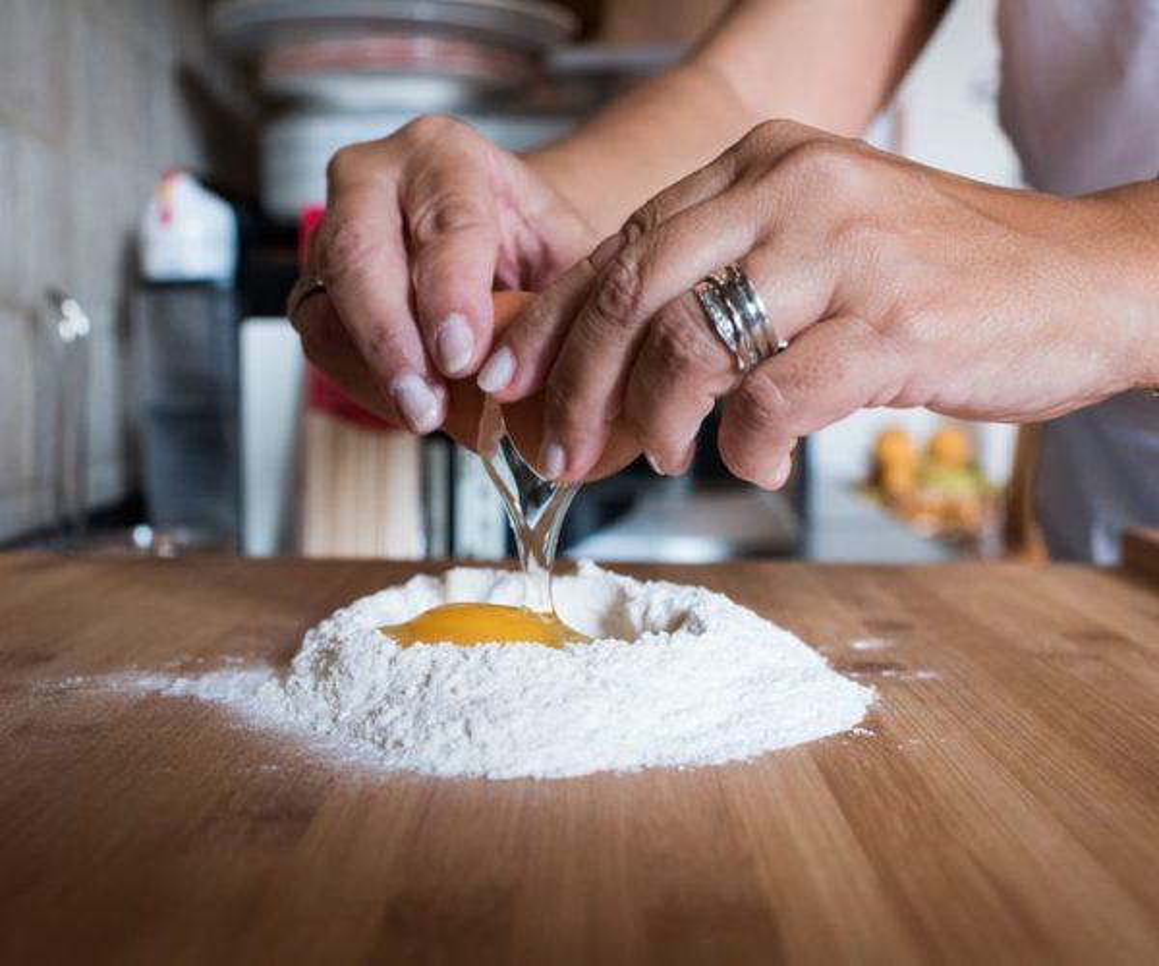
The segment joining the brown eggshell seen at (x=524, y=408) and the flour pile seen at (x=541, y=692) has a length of 8.1 cm.
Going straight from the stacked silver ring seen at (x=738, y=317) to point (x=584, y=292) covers 4.4 cm.
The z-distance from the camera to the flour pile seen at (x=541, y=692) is 49.9 cm.
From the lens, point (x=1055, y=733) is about 51.8 cm away.
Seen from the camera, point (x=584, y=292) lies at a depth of 50.6 cm.
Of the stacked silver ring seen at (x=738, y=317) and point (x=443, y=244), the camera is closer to the stacked silver ring seen at (x=738, y=317).
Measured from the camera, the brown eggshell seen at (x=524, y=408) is 54.0 cm away.
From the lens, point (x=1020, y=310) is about 48.6 cm away.
